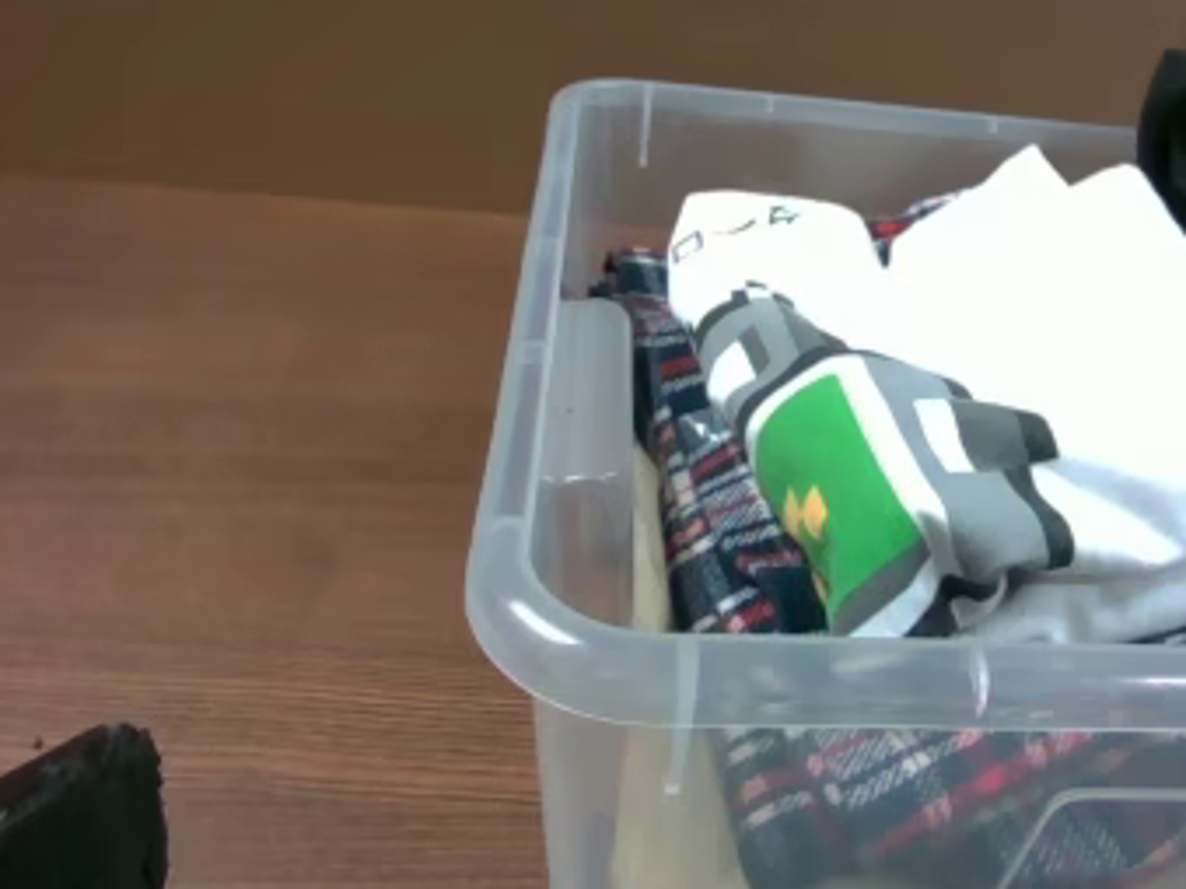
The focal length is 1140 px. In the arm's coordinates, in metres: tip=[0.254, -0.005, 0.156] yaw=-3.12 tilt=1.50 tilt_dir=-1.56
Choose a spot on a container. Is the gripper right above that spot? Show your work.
Container: pixel (516, 572)
Spot straight below the gripper: below the image
Gap right in the image ≈ -0.025 m
Gap up in the image ≈ 0.066 m
Image right, in the arm's axes = (cos(yaw), sin(yaw)) = (cos(-3.12), sin(-3.12)) = (-1.000, -0.022)
Image up, in the arm's axes = (-sin(yaw), cos(yaw)) = (0.022, -1.000)
Move = gap right × image right + gap up × image up = -0.025 × (-1.000, -0.022) + 0.066 × (0.022, -1.000) = (0.026, -0.065) m
Goal = tip + move = (0.254, -0.005) + (0.026, -0.065) = (0.280, -0.070) m
Length of the move = √(0.026² + (-0.065)²) = 0.070 m
Lined up (within 0.02 m)? 0.070 ≥ 0.02, so no
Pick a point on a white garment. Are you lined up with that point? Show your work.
White garment: pixel (1177, 414)
Spot straight below the gripper: below the image
Gap right in the image ≈ 0.106 m
Gap up in the image ≈ 0.142 m
Image right, in the arm's axes = (cos(yaw), sin(yaw)) = (cos(-3.12), sin(-3.12)) = (-1.000, -0.022)
Image up, in the arm's axes = (-sin(yaw), cos(yaw)) = (0.022, -1.000)
Move = gap right × image right + gap up × image up = 0.106 × (-1.000, -0.022) + 0.142 × (0.022, -1.000) = (-0.103, -0.144) m
Goal = tip + move = (0.254, -0.005) + (-0.103, -0.144) = (0.151, -0.149) m
Length of the move = √((-0.103)² + (-0.144)²) = 0.177 m
Lined up (within 0.02 m)? 0.177 ≥ 0.02, so no
